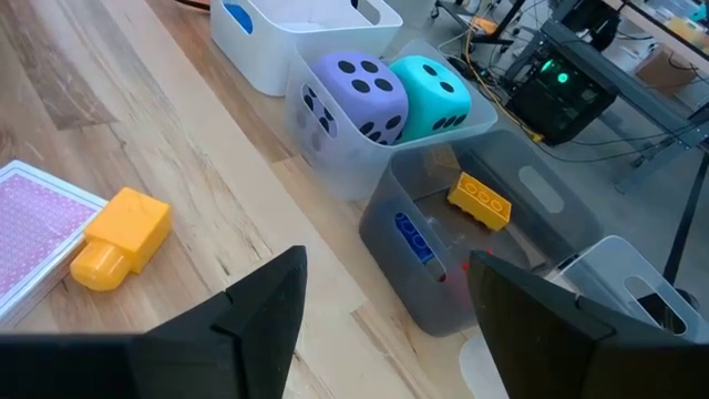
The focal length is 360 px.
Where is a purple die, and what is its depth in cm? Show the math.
Location: (362, 84)
Opposite edges: (337, 52), (400, 132)
Apparent span = √((400 − 337)² + (132 − 52)²) = 102 px
Actual span ≈ 9.3 cm
Depth = focal length × actual span / apparent span = 360 × 9.3 / 102 = 32.8 cm
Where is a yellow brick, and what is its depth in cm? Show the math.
Location: (471, 194)
Opposite edges: (455, 185), (509, 221)
Apparent span = √((509 − 455)² + (221 − 185)²) = 65 px
Actual span ≈ 6.7 cm
Depth = focal length × actual span / apparent span = 360 × 6.7 / 65 = 37.1 cm
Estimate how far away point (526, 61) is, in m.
2.768
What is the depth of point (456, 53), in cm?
290.9
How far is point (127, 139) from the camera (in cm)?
28.8
